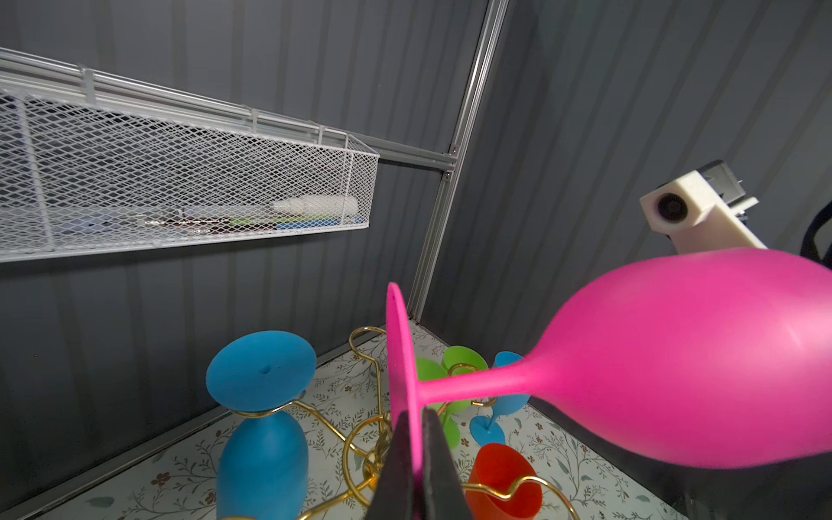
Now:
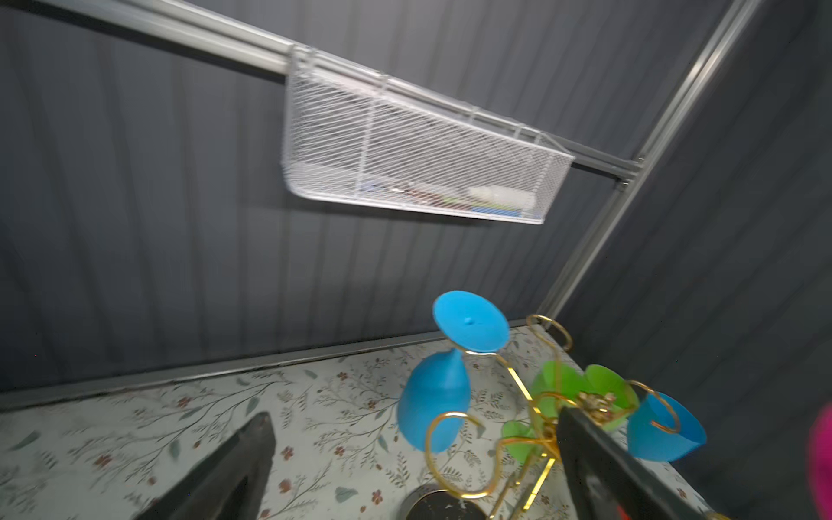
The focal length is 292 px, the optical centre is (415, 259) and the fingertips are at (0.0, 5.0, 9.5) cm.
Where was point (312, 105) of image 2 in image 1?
out of view
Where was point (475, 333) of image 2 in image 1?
[269, 384]
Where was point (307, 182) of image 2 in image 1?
out of view
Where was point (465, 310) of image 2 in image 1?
[257, 357]
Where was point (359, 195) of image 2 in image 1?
[79, 242]
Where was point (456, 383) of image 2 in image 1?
[283, 448]
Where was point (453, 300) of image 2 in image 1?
[239, 349]
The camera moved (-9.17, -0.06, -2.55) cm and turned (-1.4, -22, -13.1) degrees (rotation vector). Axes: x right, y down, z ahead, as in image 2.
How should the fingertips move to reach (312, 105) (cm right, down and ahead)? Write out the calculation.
Match in image 1: out of view, so can't triangulate
Estimated depth ~ 26.4 cm
Right of the camera ~ -9.4 cm
Down from the camera ~ -13.1 cm
Offset = (right, down, depth) - fingertips = (-9.4, -13.1, 26.4) - (0.0, 5.0, 9.5) = (-9.4, -18.1, 16.9) cm
Is that point where the fingertips would close? no
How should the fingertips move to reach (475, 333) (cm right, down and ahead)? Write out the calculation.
Match in image 1: (269, 384)
Lens distortion: small
Without the rotation = (269, 384) rotated by (1.4, 22, 13.1) degrees = (372, 342)
Parallax in x = 372 - 475 = -103 px
Pixels from centre = 372 - 415 = -43 px
Depth = (focal length * move right - pixels from centre * move ahead) / parallax = (292 * (-9.17) - (-43) * (-2.55)) / (-103) = (-2677.64 - 109.65) / (-103) = -2787.29 / (-103) = 27.1 cm
Right of the camera ~ 5.5 cm
Down from the camera ~ 6.4 cm
Offset = (right, down, depth) - fingertips = (5.5, 6.4, 27.1) - (0.0, 5.0, 9.5) = (5.5, 1.4, 17.6) cm
Is that point where the fingertips would close? no
